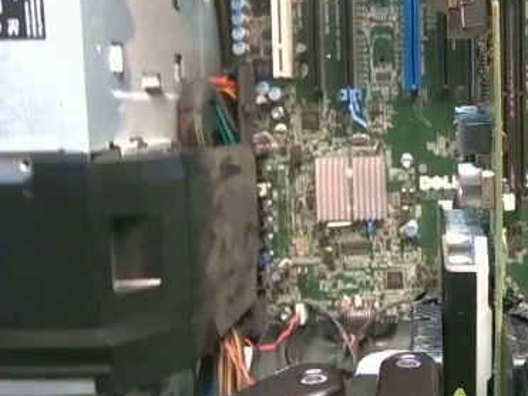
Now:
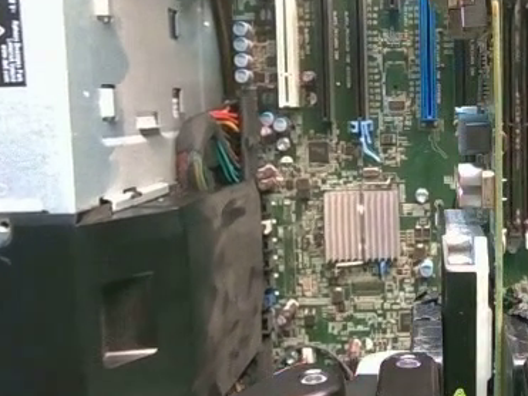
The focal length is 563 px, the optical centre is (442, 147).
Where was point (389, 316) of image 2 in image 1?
[376, 275]
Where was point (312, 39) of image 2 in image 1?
[304, 14]
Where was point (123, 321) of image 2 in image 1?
[131, 253]
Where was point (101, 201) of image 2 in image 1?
[111, 146]
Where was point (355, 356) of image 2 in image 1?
[344, 312]
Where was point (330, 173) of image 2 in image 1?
[321, 139]
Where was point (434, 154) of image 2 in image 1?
[419, 122]
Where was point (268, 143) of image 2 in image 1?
[263, 111]
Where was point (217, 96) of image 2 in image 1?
[215, 65]
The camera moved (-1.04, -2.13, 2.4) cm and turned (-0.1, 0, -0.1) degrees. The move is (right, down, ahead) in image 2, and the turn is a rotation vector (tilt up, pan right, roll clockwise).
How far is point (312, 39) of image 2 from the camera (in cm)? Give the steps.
Same point in image 1: (304, 14)
Lens distortion: small
Without the rotation = (304, 14) rotated by (0.1, 0, 0.1) degrees = (304, 13)
Disparity in y = 13 - 39 = -26 px
Pixels from centre = 13 - 147 = -134 px
Depth = (focal length × move down - pixels from centre × move ahead) / disparity = (563 × (-2.13) - (-134) × 2.4) / (-26) = (-1199.19 - (-321.6)) / (-26) = -877.59 / (-26) = 33.8 cm
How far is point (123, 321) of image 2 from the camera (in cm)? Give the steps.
Same point in image 1: (131, 253)
Lens distortion: small
Without the rotation = (131, 253) rotated by (0.1, 0, 0.1) degrees = (131, 251)
Disparity in y = 251 - 321 = -70 px
Pixels from centre = 251 - 147 = 104 px
Depth = (focal length × move down - pixels from centre × move ahead) / disparity = (563 × (-2.13) - 104 × 2.4) / (-70) = (-1199.19 - 249.6) / (-70) = -1448.79 / (-70) = 20.7 cm
